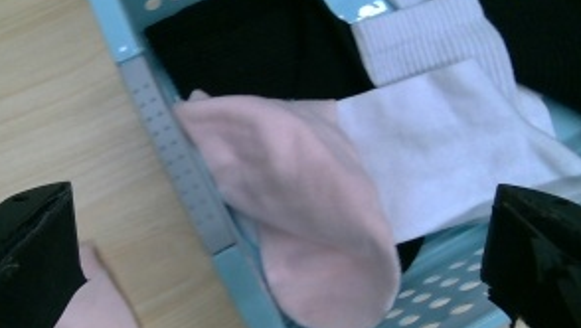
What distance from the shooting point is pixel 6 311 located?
0.205 ft

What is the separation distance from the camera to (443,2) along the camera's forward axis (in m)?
0.245

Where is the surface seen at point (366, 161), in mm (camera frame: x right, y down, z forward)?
(39, -1, 233)

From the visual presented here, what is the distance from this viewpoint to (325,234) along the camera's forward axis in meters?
0.178

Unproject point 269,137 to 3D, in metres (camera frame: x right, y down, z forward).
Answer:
(-0.009, -0.011, 0.177)

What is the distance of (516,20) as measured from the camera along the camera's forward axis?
9.76 inches

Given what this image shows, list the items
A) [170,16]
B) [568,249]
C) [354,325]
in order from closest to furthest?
[568,249] → [354,325] → [170,16]

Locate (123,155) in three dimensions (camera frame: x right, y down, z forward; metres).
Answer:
(-0.093, -0.005, 0.229)

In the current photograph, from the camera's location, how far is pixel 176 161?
149 mm

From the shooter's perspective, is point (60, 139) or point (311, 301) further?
point (60, 139)

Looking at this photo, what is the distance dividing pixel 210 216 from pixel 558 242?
101mm

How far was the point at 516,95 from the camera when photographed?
243 millimetres

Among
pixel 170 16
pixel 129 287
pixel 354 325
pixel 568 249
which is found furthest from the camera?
pixel 170 16

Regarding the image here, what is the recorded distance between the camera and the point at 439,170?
22.9cm

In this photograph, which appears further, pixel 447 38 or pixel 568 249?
pixel 447 38

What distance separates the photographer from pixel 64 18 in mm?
241

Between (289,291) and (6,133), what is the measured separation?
0.176m

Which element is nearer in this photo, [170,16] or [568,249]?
[568,249]

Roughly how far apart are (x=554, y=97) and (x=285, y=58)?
151mm

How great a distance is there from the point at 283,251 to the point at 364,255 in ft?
0.163

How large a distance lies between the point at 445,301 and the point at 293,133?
9.3 centimetres

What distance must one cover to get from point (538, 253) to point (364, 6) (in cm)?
21.5

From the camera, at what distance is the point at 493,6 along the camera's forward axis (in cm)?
24.9
